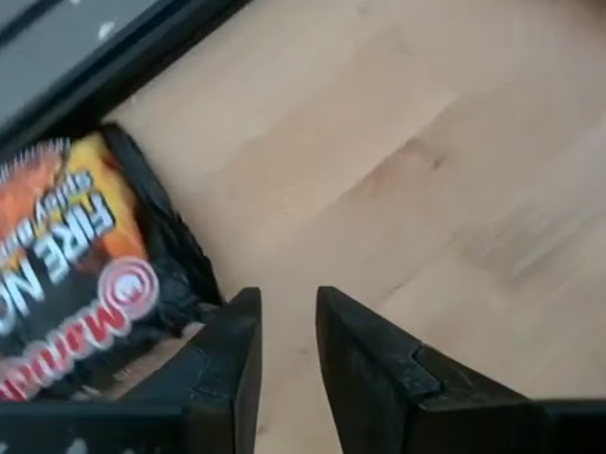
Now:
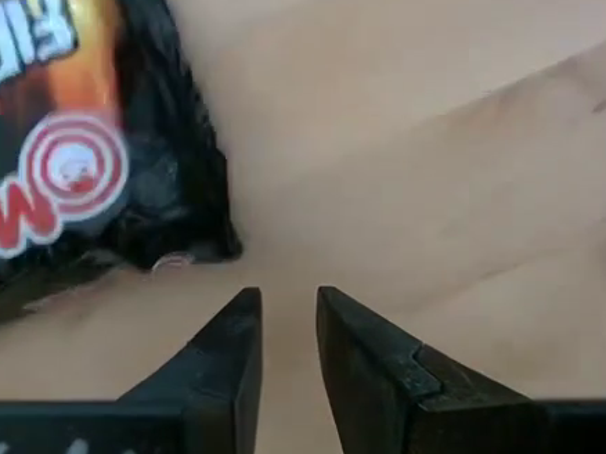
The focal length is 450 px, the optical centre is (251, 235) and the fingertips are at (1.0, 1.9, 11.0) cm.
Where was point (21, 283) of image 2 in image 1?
[112, 361]
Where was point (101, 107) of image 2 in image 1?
[135, 250]
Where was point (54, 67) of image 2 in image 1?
[106, 236]
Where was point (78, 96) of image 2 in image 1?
[121, 248]
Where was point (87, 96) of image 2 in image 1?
[127, 247]
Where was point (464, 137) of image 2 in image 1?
[358, 206]
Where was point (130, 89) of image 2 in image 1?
[148, 235]
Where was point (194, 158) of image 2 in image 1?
[193, 264]
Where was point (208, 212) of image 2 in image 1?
[209, 293]
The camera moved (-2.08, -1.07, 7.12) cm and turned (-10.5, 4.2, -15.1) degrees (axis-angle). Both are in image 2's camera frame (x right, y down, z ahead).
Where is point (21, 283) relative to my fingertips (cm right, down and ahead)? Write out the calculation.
Match in image 1: (112, 361)
Lens distortion: small
Without the rotation = (112, 361) rotated by (10.5, -4.2, 15.1) degrees = (62, 234)
Disparity in y = 234 - 283 = -49 px
Pixels from centre = 234 - 235 = -1 px
Depth = (focal length * move down - pixels from centre * move ahead) / disparity = (450 * (-1.07) - (-1) * 7.12) / (-49) = (-481.5 - (-7.12)) / (-49) = -474.38 / (-49) = 9.7 cm
Right of the camera = (x - centre x) * depth / focal length = (21 - 251) * 9.7 / 450 = -5.0 cm
Down from the camera = (y - centre y) * depth / focal length = (283 - 235) * 9.7 / 450 = 1.0 cm
Offset = (right, down, depth) - fingertips = (-5.0, 1.0, 9.7) - (1.0, 1.9, 11.0) = (-6.0, -0.9, -1.3) cm
Would closing now pinch that exact spot? no
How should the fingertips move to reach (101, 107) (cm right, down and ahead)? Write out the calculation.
Match in image 1: (135, 250)
Lens distortion: small
Without the rotation = (135, 250) rotated by (10.5, -4.2, 15.1) degrees = (108, 131)
Disparity in y = 131 - 107 = 24 px
Pixels from centre = 131 - 235 = -104 px
Depth = (focal length * move down - pixels from centre * move ahead) / disparity = (450 * (-1.07) - (-104) * 7.12) / 24 = (-481.5 - (-740.48)) / 24 = 258.98 / 24 = 10.8 cm
Right of the camera = (x - centre x) * depth / focal length = (101 - 251) * 10.8 / 450 = -3.6 cm
Down from the camera = (y - centre y) * depth / focal length = (107 - 235) * 10.8 / 450 = -3.1 cm
Offset = (right, down, depth) - fingertips = (-3.6, -3.1, 10.8) - (1.0, 1.9, 11.0) = (-4.6, -5.0, -0.2) cm
Would closing now pinch that exact spot? no
